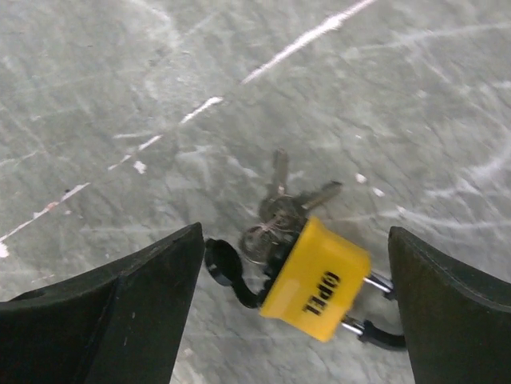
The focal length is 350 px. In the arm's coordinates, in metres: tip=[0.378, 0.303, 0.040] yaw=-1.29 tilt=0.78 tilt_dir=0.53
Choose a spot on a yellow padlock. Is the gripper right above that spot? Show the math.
Yellow padlock: at (325, 271)
Going straight down, the gripper lands at: (297, 231)
Error right in the image ~ 0.014 m
Error up in the image ~ -0.016 m
Image right, in the arm's axes = (cos(yaw), sin(yaw)) = (cos(-1.29), sin(-1.29)) = (0.277, -0.961)
Image up, in the arm's axes = (-sin(yaw), cos(yaw)) = (0.961, 0.277)
Move = error right * image right + error up * image up = 0.014 * (0.277, -0.961) + (-0.016) * (0.961, 0.277) = (-0.011, -0.018) m
Target = tip + move = (0.378, 0.303) + (-0.011, -0.018) = (0.367, 0.285) m
Length of the move = sqrt((-0.011)**2 + (-0.018)**2) = 0.021 m
Lined up (within 0.02 m)? 0.021 >= 0.02, so no
